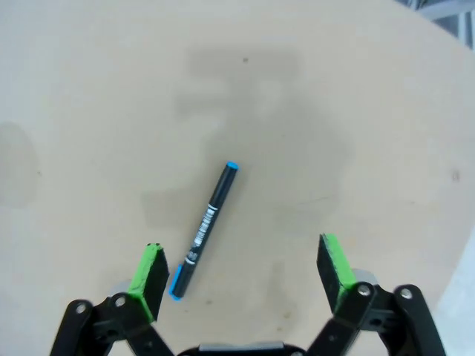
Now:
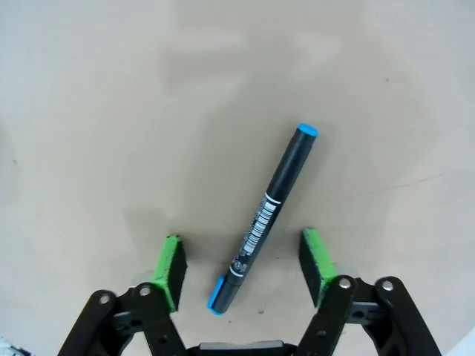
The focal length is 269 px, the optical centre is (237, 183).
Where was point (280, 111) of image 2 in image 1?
[218, 154]
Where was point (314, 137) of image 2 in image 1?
[236, 170]
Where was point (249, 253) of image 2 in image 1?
[198, 244]
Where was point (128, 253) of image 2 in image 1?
[114, 248]
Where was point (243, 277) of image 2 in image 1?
[195, 264]
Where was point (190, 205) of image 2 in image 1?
[161, 212]
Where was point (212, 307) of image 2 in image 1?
[173, 292]
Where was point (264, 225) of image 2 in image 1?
[207, 224]
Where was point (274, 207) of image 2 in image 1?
[213, 212]
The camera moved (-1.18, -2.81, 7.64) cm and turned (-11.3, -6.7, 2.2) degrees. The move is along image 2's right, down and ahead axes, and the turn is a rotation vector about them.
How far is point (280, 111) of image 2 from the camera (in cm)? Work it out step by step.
Same point in image 1: (218, 154)
Lens distortion: small
With the camera's turn undone = (218, 154) rotated by (11.3, 6.7, -2.2) degrees = (247, 99)
Parallax in x = 247 - 280 = -33 px
Pixels from centre = 247 - 237 = 10 px
Depth = (focal length × move right - pixels from centre × move ahead) / parallax = (269 × (-1.18) - 10 × 7.64) / (-33) = (-317.42 - 76.4) / (-33) = -393.82 / (-33) = 11.9 cm
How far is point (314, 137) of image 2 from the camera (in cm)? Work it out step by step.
Same point in image 1: (236, 170)
Lens distortion: small
With the camera's turn undone = (236, 170) rotated by (11.3, 6.7, -2.2) degrees = (267, 115)
Parallax in x = 267 - 314 = -47 px
Pixels from centre = 267 - 237 = 30 px
Depth = (focal length × move right - pixels from centre × move ahead) / parallax = (269 × (-1.18) - 30 × 7.64) / (-47) = (-317.42 - 229.2) / (-47) = -546.62 / (-47) = 11.6 cm
